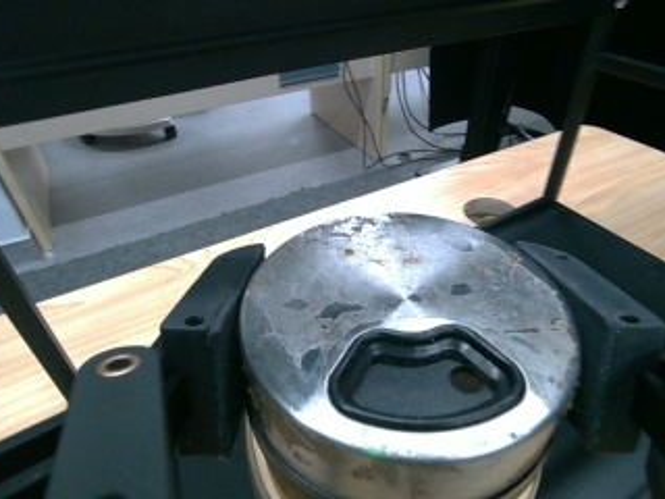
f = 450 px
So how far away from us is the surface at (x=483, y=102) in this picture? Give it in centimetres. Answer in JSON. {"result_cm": 125.9}
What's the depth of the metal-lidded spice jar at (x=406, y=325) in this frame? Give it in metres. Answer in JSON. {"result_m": 0.075}
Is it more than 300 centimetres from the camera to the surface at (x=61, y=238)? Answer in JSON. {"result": false}
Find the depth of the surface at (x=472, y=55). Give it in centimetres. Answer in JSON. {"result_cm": 123.5}
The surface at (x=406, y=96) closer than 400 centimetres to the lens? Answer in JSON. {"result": true}
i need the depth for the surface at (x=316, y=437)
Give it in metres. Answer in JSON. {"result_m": 0.062}
